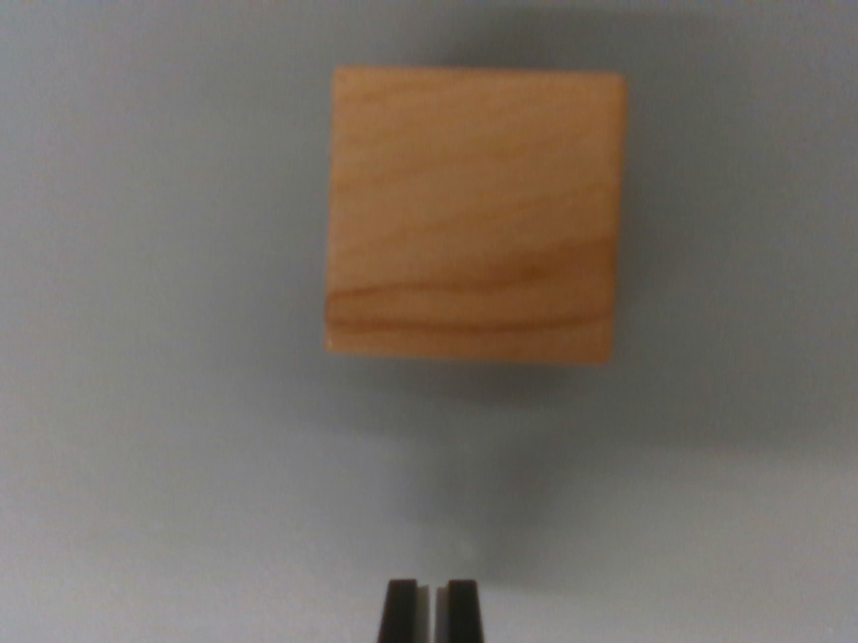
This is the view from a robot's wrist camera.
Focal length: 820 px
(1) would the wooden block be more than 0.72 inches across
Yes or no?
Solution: yes
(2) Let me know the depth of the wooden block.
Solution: 5 inches
